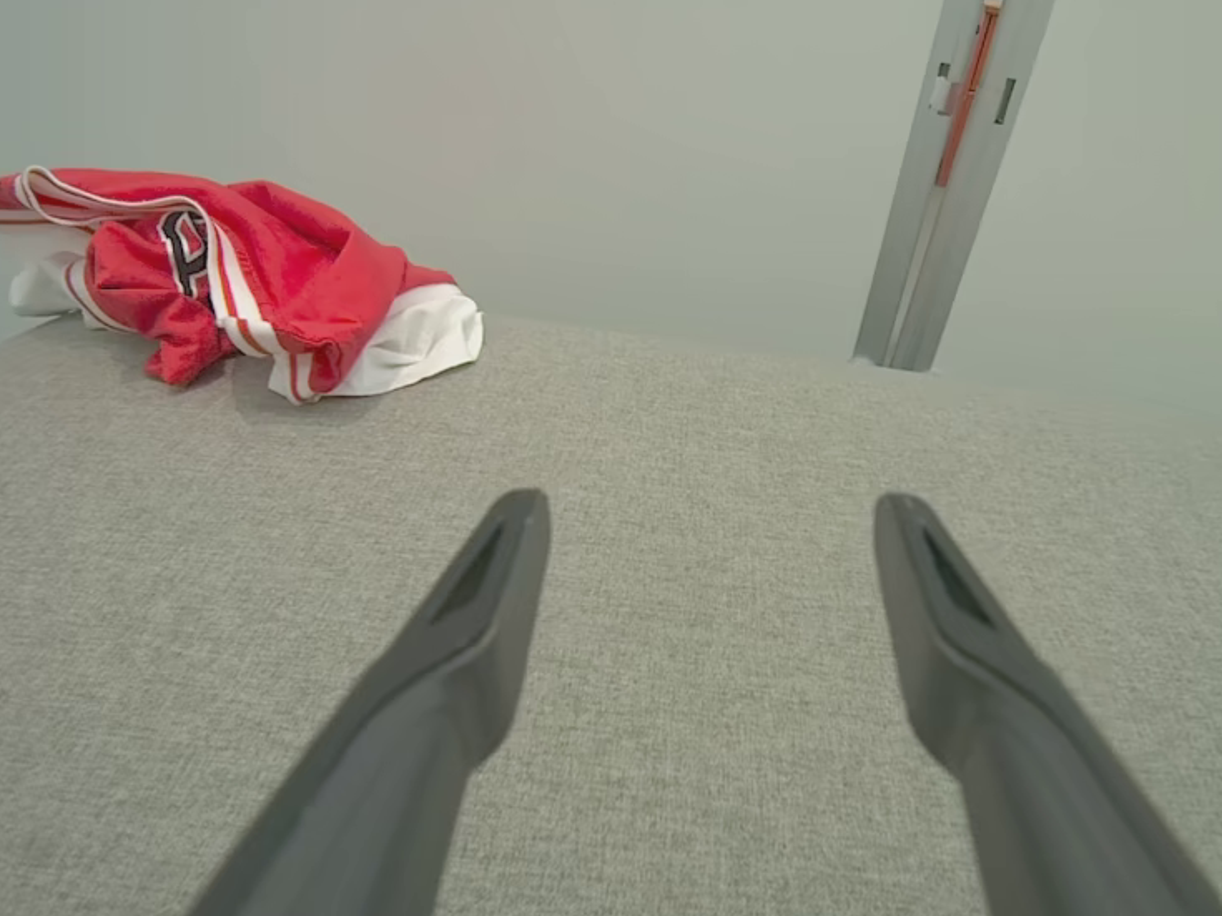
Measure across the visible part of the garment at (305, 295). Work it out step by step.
Actual size: about 22.6 cm
Endpoints: (20, 253), (480, 322)
Size in the image = sqrt((480 - 20)^2 + (322 - 253)^2) = 465 px
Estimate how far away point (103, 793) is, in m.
0.193
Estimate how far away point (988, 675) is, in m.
0.076
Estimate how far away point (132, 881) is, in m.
0.178
